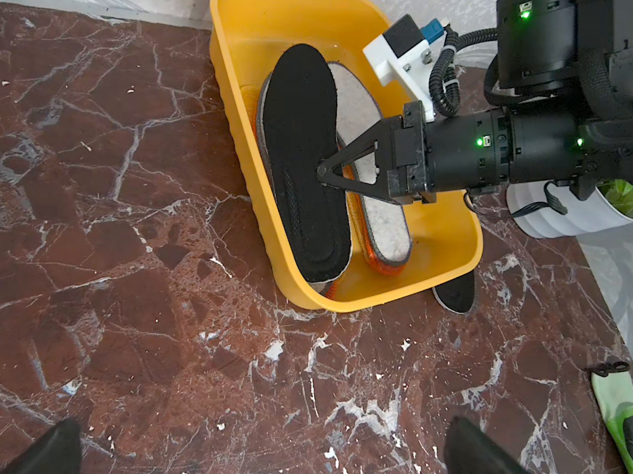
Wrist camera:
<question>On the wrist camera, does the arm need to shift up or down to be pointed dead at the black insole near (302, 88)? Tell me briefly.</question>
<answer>Up from the camera's view.</answer>
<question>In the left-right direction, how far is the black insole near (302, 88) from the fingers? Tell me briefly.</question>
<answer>About 4.0 cm right, I think.</answer>
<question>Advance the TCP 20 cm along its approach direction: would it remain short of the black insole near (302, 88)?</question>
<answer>Yes</answer>
